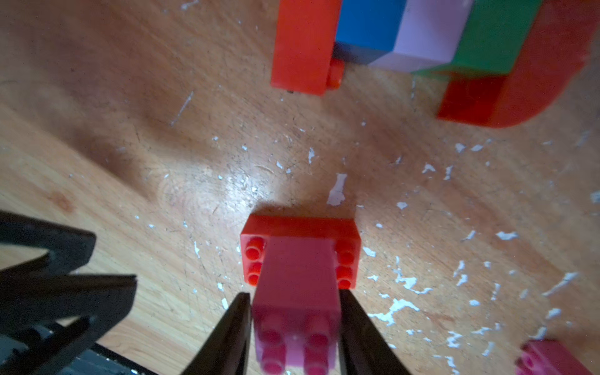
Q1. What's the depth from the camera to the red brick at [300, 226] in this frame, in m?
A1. 0.12

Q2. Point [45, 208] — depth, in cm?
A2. 14

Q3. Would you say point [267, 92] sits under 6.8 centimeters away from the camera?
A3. nope

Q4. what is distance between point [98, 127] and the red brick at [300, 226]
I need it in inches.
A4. 5

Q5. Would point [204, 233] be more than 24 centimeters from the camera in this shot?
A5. nope

